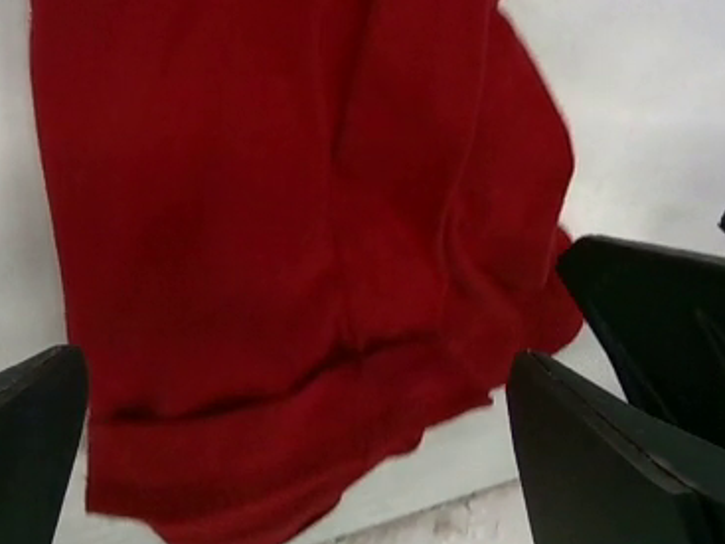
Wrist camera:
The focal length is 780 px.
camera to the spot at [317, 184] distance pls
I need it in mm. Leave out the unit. 194
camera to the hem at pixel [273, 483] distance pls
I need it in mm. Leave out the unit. 214
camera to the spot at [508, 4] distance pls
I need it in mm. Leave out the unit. 233
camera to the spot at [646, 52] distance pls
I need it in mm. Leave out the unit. 273
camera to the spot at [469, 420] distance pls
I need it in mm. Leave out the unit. 285
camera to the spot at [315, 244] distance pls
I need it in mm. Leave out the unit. 199
